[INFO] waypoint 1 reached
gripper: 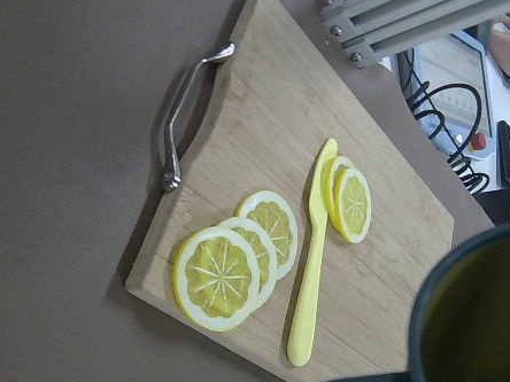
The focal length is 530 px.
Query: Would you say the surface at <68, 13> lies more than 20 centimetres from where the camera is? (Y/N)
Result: Y
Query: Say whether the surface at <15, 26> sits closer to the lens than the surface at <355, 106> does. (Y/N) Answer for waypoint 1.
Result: Y
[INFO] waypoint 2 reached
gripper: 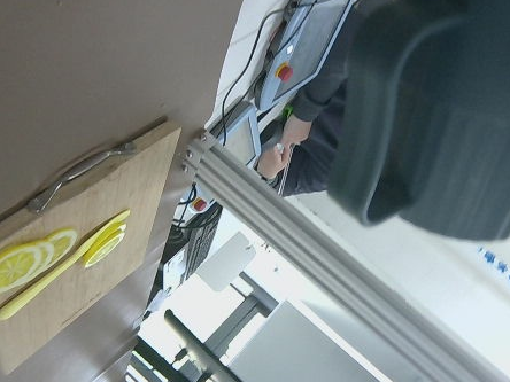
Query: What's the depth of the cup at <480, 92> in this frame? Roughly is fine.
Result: 16 centimetres
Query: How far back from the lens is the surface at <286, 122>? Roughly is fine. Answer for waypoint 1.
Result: 38 centimetres
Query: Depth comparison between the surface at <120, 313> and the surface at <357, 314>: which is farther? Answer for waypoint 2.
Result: the surface at <120, 313>
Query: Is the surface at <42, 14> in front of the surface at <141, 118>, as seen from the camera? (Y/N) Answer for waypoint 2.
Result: Y
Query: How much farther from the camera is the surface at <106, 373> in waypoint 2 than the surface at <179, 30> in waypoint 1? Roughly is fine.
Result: 95 centimetres
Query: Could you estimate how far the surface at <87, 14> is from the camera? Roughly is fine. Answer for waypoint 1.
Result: 29 centimetres
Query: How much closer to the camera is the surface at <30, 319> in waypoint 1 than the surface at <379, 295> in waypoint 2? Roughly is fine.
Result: 35 centimetres
